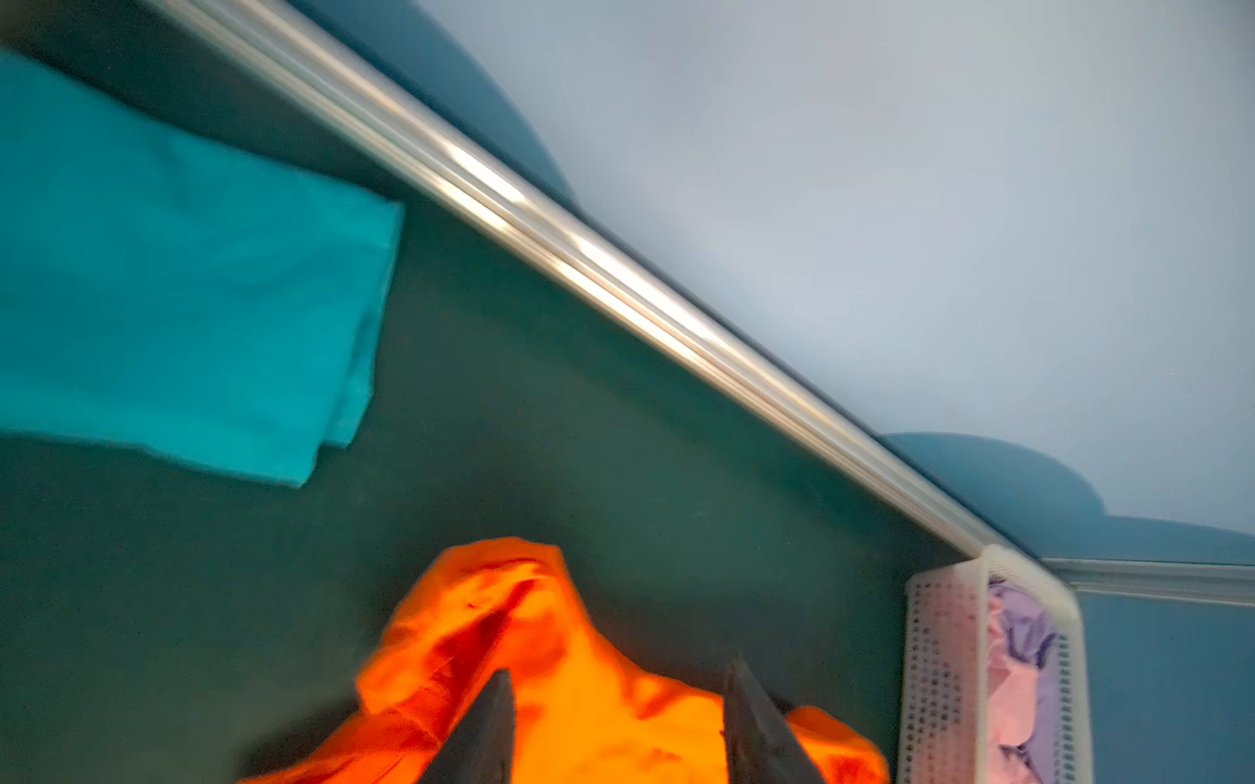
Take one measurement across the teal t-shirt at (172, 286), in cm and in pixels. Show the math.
Actual size ≈ 18.8 cm
Opposite edges: (142, 449), (201, 139)
Size in the image = √((201 - 142)² + (449 - 139)²) = 316 px
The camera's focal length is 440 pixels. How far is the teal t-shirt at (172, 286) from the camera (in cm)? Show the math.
Depth = focal length · actual size / size in the image = 440 · 18.8 / 316 = 26.2 cm
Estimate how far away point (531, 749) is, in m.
0.281
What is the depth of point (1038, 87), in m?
0.188
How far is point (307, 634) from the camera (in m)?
0.279
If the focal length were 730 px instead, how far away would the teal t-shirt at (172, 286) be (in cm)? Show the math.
Depth = focal length · actual size / size in the image = 730 · 18.8 / 316 = 43.4 cm
